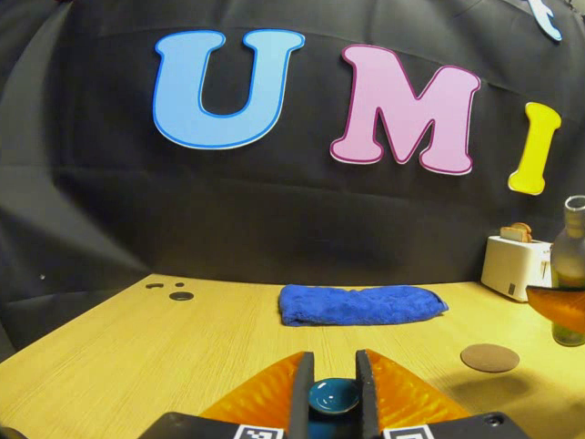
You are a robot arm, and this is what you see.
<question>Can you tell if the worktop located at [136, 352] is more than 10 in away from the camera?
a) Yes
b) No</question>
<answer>a)</answer>
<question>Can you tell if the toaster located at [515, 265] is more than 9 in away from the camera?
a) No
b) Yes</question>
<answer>b)</answer>
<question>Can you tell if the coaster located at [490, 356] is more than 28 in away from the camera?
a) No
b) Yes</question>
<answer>a)</answer>
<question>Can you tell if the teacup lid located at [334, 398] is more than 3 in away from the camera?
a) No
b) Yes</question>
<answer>b)</answer>
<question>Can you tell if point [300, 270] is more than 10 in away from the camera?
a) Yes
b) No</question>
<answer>a)</answer>
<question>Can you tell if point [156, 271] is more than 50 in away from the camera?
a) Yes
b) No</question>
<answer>b)</answer>
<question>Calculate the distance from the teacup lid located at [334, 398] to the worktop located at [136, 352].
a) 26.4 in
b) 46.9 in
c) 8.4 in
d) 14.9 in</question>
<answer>d)</answer>
